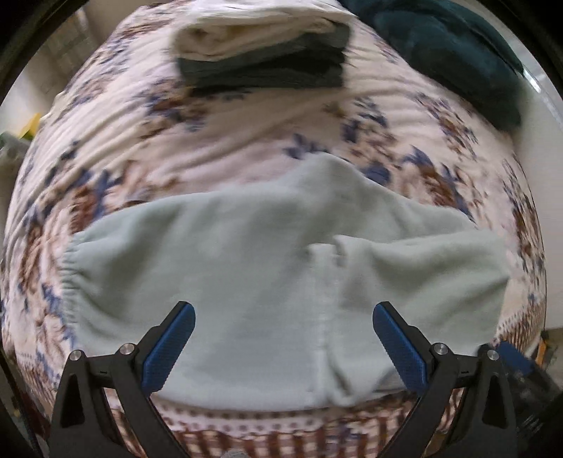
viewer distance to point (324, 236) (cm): 23.0
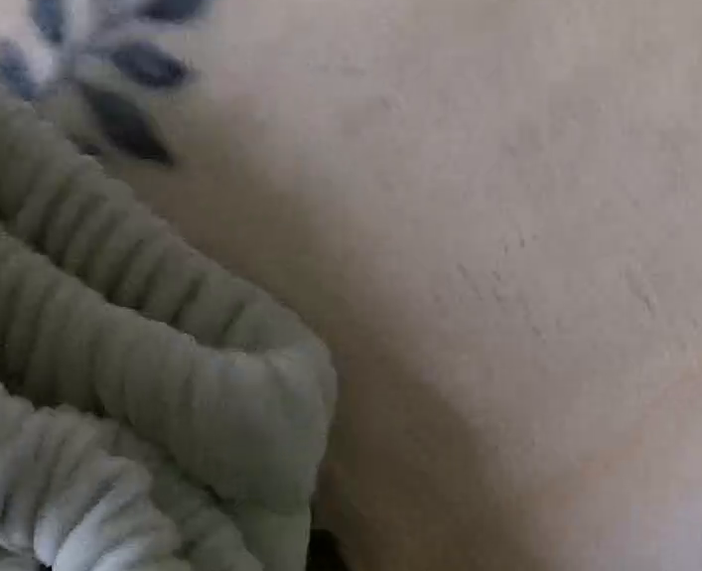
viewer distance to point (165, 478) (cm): 7.9
